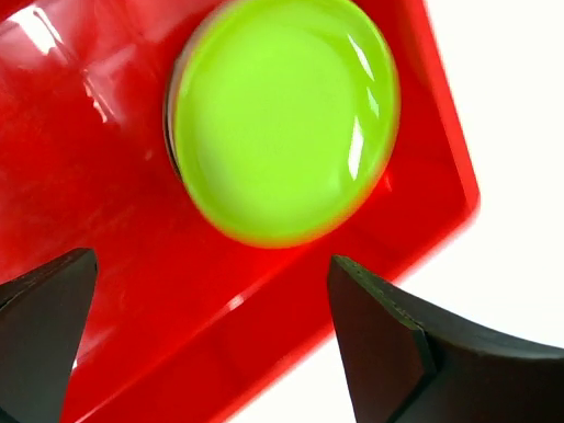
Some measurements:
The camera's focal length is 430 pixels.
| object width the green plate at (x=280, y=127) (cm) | 14.6 |
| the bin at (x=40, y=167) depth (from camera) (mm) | 265 |
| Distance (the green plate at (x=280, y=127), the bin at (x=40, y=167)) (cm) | 14.9 |
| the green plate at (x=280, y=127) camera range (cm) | 25.5 |
